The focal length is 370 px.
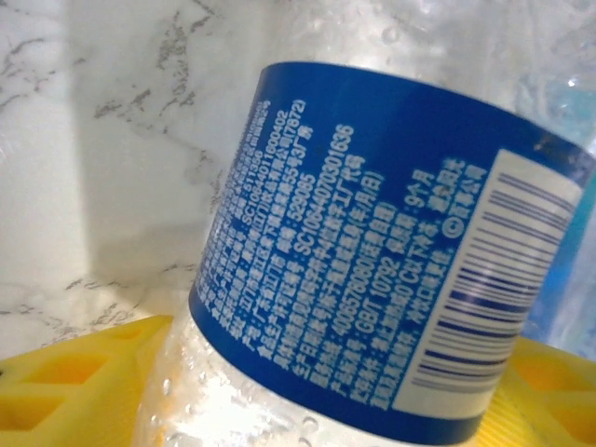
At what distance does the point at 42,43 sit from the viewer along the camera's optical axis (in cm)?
7.1

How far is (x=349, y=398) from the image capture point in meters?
0.048

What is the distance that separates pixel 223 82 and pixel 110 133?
0.089 ft

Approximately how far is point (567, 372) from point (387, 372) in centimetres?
4.2

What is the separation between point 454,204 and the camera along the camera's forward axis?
4.7 cm

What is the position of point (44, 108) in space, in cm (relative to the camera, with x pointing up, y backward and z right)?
(2.3, -7.4, -5.2)

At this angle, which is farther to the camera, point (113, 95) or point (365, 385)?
point (113, 95)

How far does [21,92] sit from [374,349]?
0.082 metres

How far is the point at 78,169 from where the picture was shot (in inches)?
3.10

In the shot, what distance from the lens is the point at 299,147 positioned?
0.053m

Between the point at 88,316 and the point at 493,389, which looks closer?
the point at 493,389

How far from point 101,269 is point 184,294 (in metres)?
0.021

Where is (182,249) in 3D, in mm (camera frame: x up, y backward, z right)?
(-7, -90, -28)

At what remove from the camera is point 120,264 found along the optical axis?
0.087 metres

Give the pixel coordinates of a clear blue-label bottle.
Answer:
[372, 261]

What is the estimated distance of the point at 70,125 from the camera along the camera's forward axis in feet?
0.249

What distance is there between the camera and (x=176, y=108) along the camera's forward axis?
8.1 centimetres
